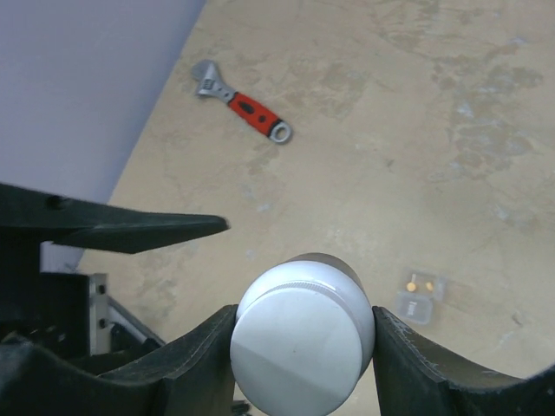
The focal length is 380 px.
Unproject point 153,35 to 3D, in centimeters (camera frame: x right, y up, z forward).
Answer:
(-22.2, 31.4, 70.6)

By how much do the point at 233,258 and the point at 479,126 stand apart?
373 mm

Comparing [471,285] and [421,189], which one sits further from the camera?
[421,189]

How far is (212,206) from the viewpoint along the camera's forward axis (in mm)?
602

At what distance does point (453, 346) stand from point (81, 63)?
0.68 m

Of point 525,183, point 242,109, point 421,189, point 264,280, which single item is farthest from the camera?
point 242,109

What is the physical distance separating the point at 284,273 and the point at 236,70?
1.914 ft

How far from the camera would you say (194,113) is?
673 millimetres

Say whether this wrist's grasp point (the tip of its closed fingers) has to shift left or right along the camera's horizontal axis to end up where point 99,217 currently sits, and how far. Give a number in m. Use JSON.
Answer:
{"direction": "left", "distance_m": 0.098}

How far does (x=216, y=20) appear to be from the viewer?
27.77 inches

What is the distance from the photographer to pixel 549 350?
0.34 m

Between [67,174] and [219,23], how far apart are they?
0.38 m

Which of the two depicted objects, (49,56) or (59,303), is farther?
(49,56)

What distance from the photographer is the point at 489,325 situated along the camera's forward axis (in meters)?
0.37

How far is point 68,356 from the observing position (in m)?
0.21

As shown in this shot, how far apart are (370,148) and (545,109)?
0.20 meters

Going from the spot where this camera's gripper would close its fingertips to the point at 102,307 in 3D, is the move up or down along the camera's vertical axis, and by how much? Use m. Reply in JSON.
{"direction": "down", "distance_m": 0.021}

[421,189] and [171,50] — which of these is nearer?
[421,189]

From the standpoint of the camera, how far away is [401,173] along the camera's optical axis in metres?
0.46

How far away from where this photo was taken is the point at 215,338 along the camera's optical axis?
0.336ft

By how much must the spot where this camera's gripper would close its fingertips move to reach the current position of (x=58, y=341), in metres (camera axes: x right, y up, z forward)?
(-0.127, -0.033, 0.064)

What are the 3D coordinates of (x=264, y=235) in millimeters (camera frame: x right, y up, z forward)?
(-16, -39, 542)

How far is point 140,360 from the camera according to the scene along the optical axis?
0.08m

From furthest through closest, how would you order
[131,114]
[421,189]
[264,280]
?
[131,114]
[421,189]
[264,280]

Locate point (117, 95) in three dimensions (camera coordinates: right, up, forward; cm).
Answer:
(-28.2, 19.9, 69.7)

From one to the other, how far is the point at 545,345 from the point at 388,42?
1.376 feet

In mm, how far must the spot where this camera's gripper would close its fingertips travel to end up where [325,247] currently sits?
348
